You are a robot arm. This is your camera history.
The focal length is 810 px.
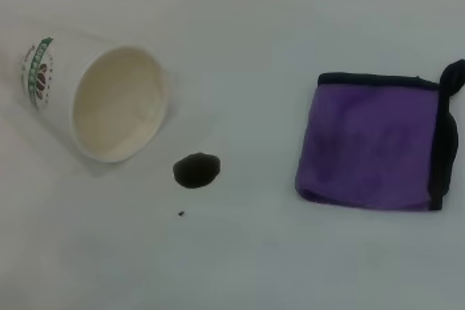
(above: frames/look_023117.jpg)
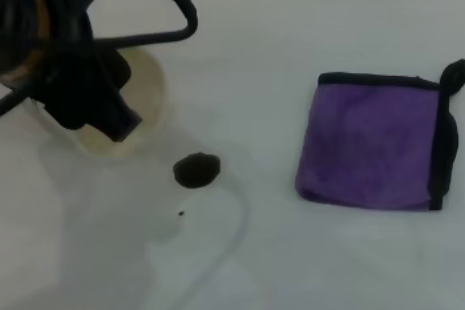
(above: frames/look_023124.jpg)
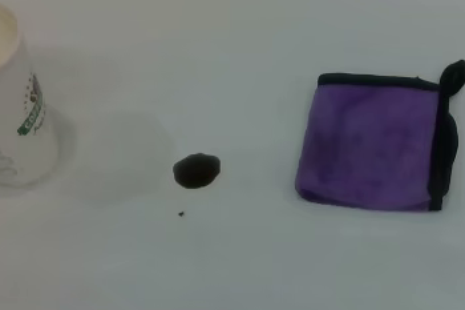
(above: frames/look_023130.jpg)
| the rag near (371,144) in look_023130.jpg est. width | 4.5 inches |
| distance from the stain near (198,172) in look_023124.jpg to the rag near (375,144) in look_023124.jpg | 5.3 inches |
